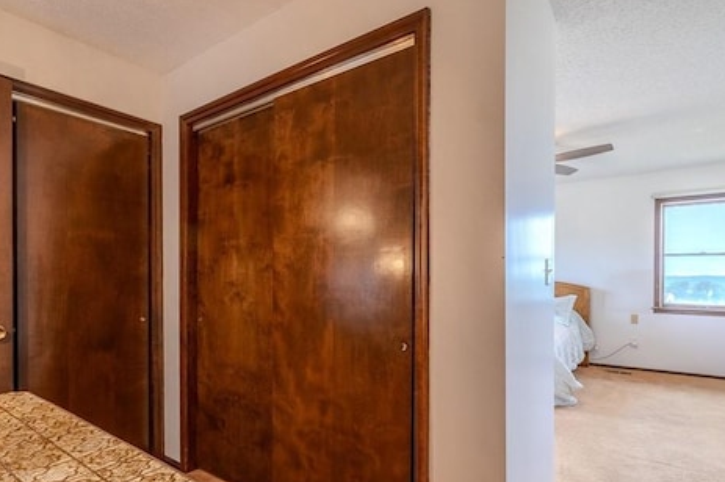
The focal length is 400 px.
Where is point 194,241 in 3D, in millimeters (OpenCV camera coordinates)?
(-976, 16, 2350)

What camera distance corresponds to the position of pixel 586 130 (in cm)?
340

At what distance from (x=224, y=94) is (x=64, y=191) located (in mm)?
953

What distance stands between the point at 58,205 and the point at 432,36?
1.96 metres

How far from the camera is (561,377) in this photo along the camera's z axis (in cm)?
335

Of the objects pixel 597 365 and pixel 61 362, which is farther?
pixel 597 365

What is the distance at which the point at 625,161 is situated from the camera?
4333 mm

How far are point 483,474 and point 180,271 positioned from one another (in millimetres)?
1921

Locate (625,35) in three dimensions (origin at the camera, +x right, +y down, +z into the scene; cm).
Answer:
(131, -101, 208)

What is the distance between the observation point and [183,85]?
2.44m

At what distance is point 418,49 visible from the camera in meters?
1.43

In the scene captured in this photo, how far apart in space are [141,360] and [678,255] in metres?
5.40

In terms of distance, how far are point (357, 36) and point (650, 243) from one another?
4.62m

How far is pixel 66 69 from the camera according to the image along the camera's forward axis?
216 centimetres

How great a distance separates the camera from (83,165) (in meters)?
2.18

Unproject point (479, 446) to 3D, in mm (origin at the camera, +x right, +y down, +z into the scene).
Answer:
(376, 664, 1222)

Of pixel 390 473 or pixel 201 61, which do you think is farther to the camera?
pixel 201 61

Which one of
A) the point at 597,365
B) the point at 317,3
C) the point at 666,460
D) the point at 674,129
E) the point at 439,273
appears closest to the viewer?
the point at 439,273

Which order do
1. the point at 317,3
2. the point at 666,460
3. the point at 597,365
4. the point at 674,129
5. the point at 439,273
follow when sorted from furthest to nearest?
the point at 597,365, the point at 674,129, the point at 666,460, the point at 317,3, the point at 439,273

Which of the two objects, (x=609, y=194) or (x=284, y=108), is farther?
(x=609, y=194)

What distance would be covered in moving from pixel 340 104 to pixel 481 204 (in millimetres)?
739

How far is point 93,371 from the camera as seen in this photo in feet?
6.93

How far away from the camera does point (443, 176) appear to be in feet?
4.49
